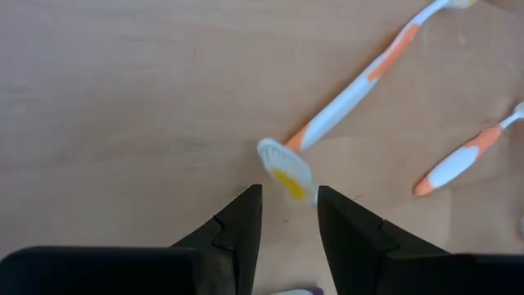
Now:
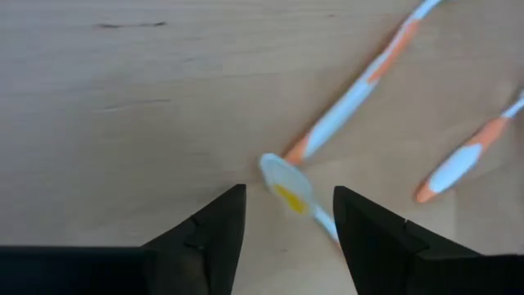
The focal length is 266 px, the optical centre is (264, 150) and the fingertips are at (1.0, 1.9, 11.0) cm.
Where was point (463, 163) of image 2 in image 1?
[462, 163]
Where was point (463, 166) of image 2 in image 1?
[462, 166]
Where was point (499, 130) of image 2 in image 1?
[495, 137]
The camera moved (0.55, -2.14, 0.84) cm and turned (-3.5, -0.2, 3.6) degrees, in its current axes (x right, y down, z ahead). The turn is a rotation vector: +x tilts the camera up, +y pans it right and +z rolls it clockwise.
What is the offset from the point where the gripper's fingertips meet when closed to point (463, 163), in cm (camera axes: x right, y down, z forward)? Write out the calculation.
Match in image 1: (462, 163)
Lens distortion: small
Without the rotation = (462, 163) rotated by (3.5, 0.2, -3.6) degrees = (463, 134)
Disparity in y = 134 - 163 = -29 px
Pixels from centre = 134 - 150 = -16 px
Depth = (focal length × move down - pixels from centre × move ahead) / disparity = (266 × (-2.14) - (-16) × 0.84) / (-29) = (-569.24 - (-13.44)) / (-29) = -555.8 / (-29) = 19.2 cm
Right of the camera ≈ 14.6 cm
Down from the camera ≈ 1.0 cm
From the fingertips = (right, down, depth) - fingertips = (14.6, 1.0, 19.2) - (1.0, 1.9, 11.0) = (13.6, -0.9, 8.2) cm
If I closed now, would that point be between the fingertips? no
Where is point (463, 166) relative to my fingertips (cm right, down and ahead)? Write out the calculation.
Match in image 1: (462, 166)
Lens distortion: small
Without the rotation = (462, 166) rotated by (3.5, 0.2, -3.6) degrees = (463, 137)
Disparity in y = 137 - 166 = -29 px
Pixels from centre = 137 - 150 = -13 px
Depth = (focal length × move down - pixels from centre × move ahead) / disparity = (266 × (-2.14) - (-13) × 0.84) / (-29) = (-569.24 - (-10.92)) / (-29) = -558.32 / (-29) = 19.3 cm
Right of the camera ≈ 14.7 cm
Down from the camera ≈ 1.2 cm
From the fingertips = (right, down, depth) - fingertips = (14.7, 1.2, 19.3) - (1.0, 1.9, 11.0) = (13.7, -0.7, 8.3) cm
If I closed now, would that point be between the fingertips? no
